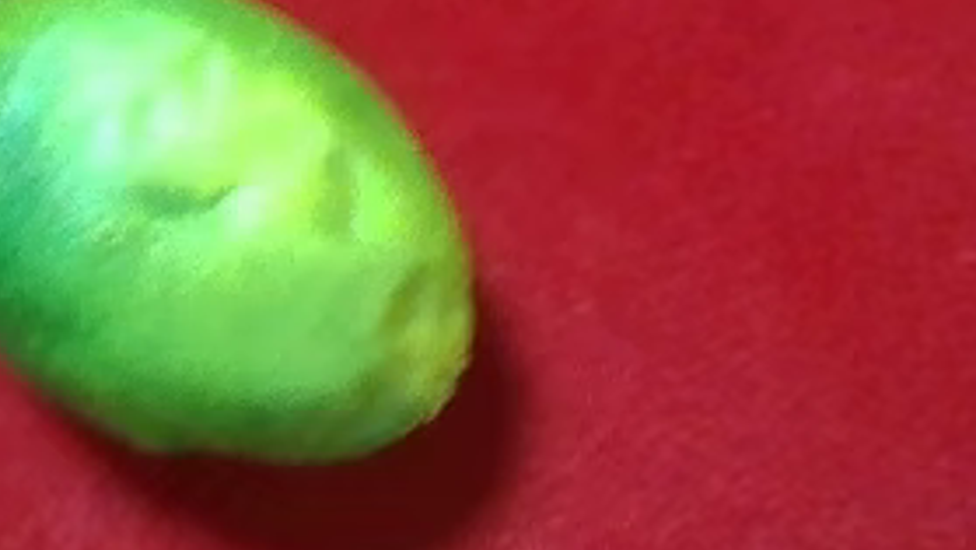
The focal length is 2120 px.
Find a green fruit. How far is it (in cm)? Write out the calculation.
Position in the image: (183, 215)
Edge pixels: (74, 408), (299, 33)
Size in pixels = sqrt((299 - 74)^2 + (408 - 33)^2) = 437 px
Actual size ≈ 6.0 cm
Depth = focal length * actual size / size in pixels = 2120 * 6.0 / 437 = 29.1 cm
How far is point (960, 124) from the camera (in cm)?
34.9
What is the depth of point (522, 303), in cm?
34.1
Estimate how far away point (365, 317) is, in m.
0.29
